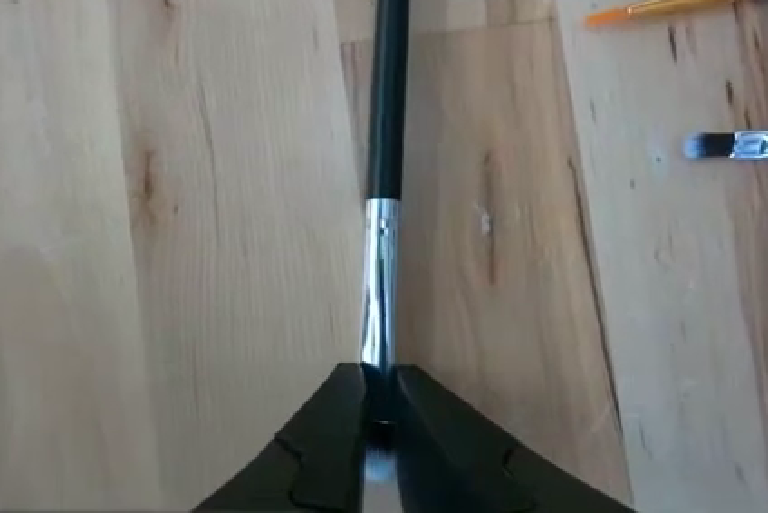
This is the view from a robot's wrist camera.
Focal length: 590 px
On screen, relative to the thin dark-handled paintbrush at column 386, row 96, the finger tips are lower.
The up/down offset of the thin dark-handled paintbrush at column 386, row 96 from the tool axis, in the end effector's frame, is 5 cm up.
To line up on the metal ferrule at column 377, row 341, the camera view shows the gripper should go up.
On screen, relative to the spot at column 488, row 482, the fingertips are higher.
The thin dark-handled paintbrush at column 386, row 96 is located 6 cm from the end effector's fingertips.
